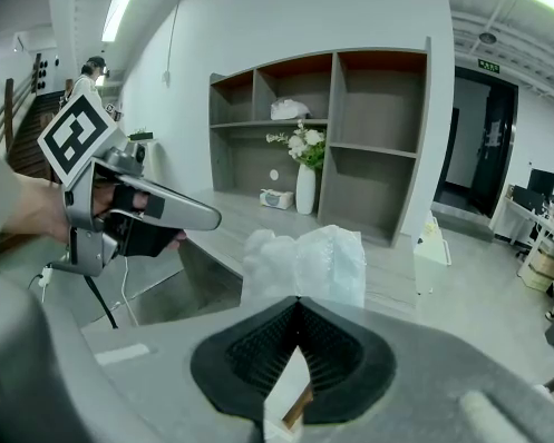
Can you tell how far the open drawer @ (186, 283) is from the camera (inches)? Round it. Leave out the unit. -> 38
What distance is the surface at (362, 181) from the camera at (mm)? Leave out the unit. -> 533
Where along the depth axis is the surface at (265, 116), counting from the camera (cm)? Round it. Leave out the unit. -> 61
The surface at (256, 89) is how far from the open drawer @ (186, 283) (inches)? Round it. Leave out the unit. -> 42
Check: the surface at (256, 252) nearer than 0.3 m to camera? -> yes
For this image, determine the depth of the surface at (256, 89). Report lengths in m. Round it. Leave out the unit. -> 0.54
